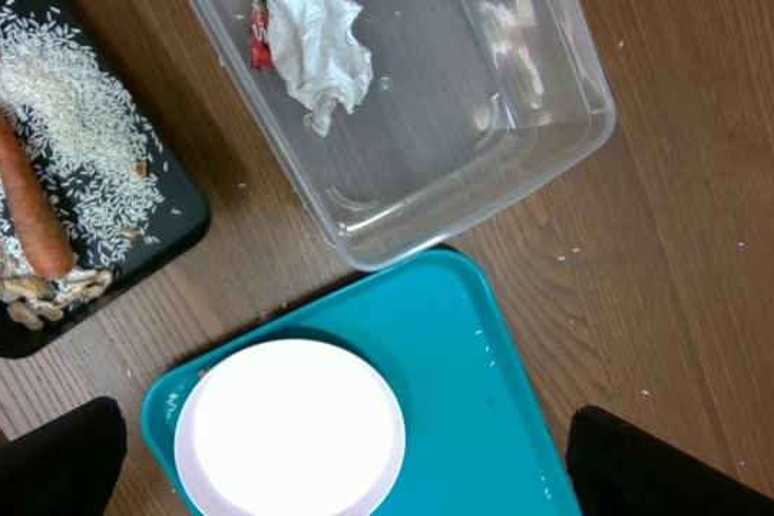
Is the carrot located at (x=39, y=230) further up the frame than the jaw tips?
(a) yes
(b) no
(a)
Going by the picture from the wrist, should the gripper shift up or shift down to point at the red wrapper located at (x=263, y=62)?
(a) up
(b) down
(a)
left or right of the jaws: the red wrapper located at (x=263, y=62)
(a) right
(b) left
(b)
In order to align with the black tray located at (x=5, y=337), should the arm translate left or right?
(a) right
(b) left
(b)
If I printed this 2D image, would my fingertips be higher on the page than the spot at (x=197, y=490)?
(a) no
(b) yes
(b)
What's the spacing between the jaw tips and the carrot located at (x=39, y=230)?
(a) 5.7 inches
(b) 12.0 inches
(b)
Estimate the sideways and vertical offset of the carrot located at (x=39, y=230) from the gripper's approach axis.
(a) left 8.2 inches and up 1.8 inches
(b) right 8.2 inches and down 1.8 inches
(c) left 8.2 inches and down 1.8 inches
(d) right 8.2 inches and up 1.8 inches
(c)
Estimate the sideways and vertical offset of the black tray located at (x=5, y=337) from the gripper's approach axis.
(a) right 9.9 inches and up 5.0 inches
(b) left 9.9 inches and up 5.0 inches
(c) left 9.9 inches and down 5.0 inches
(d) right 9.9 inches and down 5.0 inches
(c)
